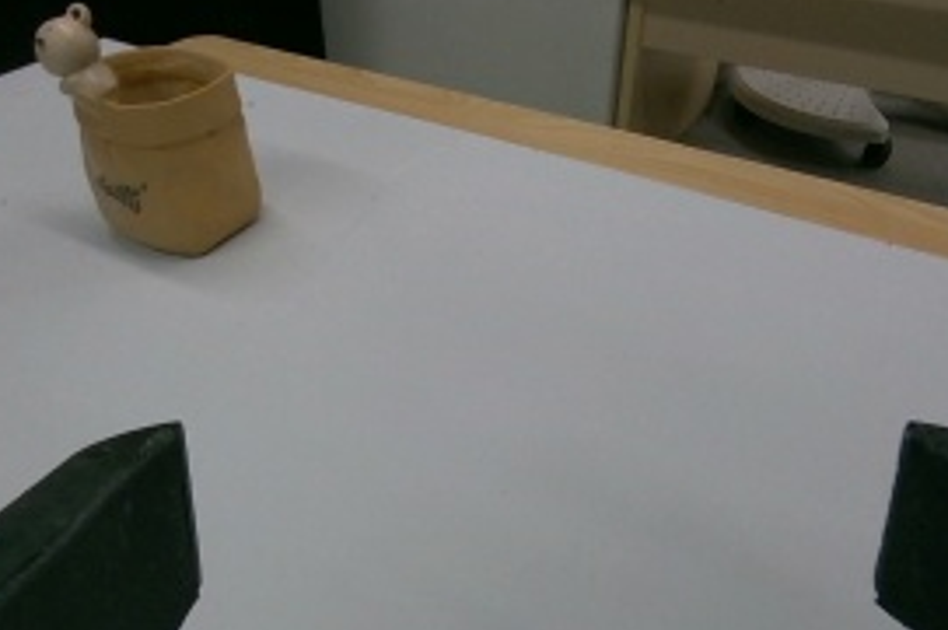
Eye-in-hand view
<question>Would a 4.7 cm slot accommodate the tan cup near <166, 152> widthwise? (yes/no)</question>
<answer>No</answer>
